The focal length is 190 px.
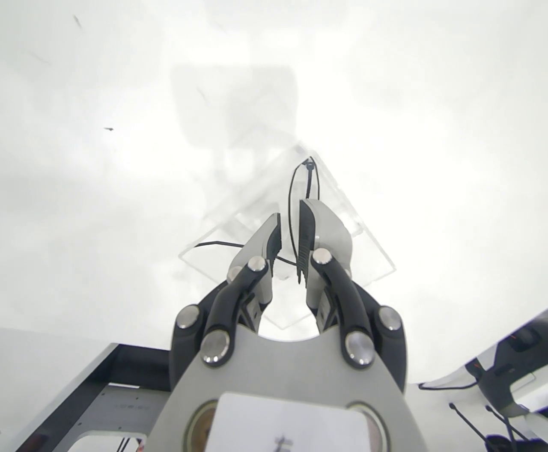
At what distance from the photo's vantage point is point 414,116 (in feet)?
0.377

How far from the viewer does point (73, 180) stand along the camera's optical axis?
125 millimetres

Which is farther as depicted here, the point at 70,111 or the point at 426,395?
the point at 426,395

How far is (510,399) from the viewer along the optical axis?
1.397m

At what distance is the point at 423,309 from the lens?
0.683 feet

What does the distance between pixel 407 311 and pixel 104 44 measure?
315mm

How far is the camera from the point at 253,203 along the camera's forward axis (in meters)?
0.139

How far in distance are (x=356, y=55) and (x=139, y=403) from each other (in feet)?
2.626

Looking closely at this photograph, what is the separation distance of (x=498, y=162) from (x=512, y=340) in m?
2.124

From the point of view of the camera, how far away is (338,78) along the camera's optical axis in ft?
0.341

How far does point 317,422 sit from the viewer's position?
0.041 metres

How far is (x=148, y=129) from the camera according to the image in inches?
4.42

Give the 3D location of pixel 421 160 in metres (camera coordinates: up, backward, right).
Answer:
(0.034, -0.128, 0.088)

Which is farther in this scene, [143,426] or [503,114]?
[143,426]

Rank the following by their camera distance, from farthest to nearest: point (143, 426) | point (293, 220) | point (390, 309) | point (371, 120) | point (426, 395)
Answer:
1. point (426, 395)
2. point (143, 426)
3. point (293, 220)
4. point (371, 120)
5. point (390, 309)

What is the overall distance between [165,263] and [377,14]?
0.707ft

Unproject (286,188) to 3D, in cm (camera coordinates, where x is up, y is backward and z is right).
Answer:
(1.6, -13.4, -0.3)
